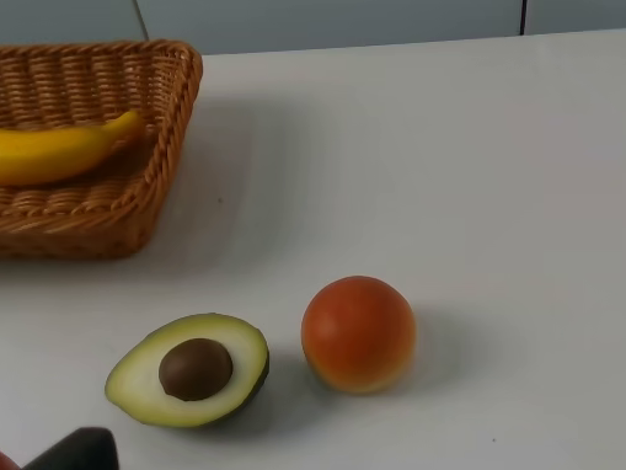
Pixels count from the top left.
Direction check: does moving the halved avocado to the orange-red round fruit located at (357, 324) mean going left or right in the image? Right.
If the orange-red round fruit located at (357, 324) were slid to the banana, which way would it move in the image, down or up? Up.
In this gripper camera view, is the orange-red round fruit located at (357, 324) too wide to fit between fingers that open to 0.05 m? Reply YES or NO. YES.
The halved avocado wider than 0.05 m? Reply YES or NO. YES.
